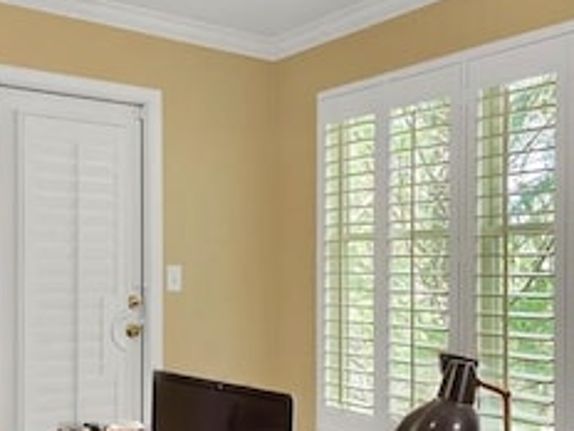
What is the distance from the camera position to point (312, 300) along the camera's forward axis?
13.3ft

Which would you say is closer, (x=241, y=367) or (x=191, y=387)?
(x=191, y=387)

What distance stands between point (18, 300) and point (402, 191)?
1797 mm

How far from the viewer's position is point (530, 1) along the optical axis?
127 inches

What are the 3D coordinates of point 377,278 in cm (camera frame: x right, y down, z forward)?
(41, 30, 365)

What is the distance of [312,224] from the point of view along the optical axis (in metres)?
4.10

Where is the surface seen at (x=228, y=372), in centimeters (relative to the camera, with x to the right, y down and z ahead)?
(-32, 85, 411)

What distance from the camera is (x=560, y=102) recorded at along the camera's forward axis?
3045 mm

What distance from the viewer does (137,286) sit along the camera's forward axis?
3.81 metres

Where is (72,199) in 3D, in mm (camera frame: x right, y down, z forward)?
(-1019, -72, 3614)

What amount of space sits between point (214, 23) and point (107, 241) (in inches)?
49.2

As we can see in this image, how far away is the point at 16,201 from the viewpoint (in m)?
3.43

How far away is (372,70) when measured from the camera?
12.6 ft

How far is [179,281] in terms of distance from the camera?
155 inches

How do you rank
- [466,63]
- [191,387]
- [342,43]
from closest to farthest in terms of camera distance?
[191,387] < [466,63] < [342,43]

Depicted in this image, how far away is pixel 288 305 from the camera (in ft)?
13.9

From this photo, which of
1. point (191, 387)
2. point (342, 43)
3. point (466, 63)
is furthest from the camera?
point (342, 43)

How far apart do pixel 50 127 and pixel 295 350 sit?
1.72 meters

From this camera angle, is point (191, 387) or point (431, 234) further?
point (431, 234)

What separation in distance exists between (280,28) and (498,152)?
4.88ft

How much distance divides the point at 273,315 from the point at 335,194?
0.82m

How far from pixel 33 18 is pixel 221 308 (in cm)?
170
